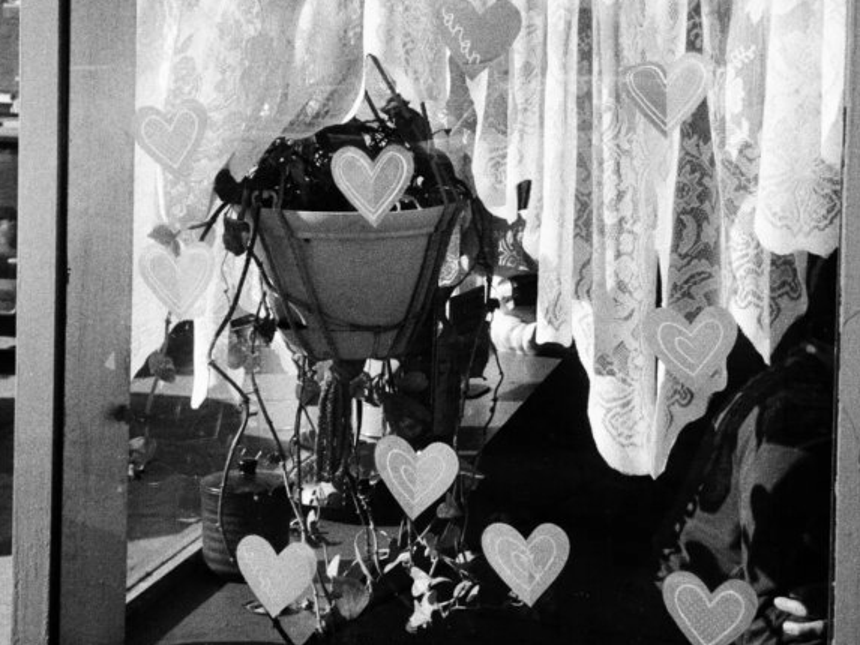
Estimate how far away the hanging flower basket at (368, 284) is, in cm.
252.7
